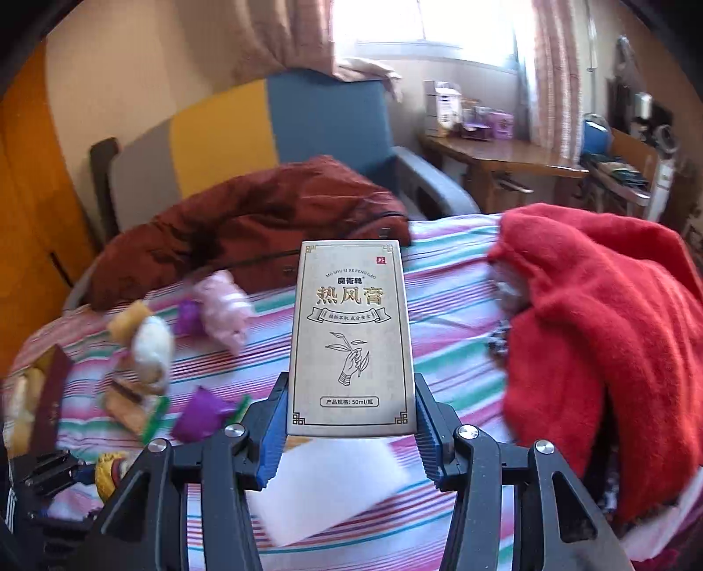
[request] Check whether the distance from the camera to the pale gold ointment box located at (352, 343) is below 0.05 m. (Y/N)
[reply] N
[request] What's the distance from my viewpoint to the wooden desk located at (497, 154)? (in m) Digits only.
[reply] 0.649
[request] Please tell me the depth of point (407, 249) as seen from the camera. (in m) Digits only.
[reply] 0.352
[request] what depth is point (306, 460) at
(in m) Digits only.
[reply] 0.146
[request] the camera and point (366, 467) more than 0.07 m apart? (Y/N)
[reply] Y
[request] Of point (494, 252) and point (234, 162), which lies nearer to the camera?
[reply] point (494, 252)
